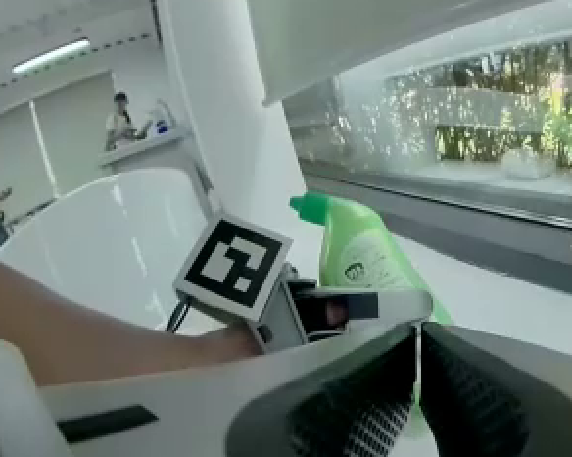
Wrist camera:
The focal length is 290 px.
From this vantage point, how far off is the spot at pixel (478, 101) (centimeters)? About 47.2 centimetres
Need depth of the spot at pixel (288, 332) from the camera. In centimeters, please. About 20.7 centimetres
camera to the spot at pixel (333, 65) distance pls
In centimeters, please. About 34.0 centimetres
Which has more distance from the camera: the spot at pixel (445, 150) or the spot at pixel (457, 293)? The spot at pixel (445, 150)
